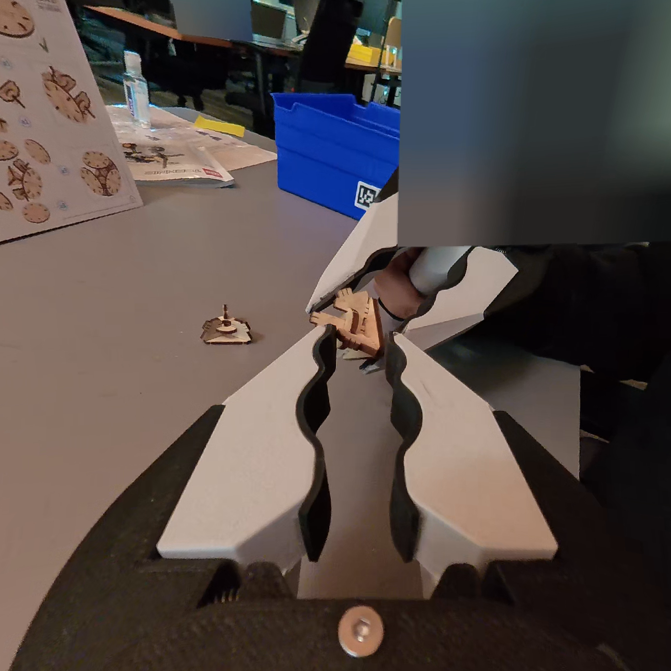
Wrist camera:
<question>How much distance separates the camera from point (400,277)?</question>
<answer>0.249 m</answer>
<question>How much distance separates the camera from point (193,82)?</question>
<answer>2.520 m</answer>
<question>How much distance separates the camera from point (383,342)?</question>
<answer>0.150 m</answer>
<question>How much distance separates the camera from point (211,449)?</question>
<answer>0.083 m</answer>
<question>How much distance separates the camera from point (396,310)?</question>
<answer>0.255 m</answer>
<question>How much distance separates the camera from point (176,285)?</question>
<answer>0.315 m</answer>
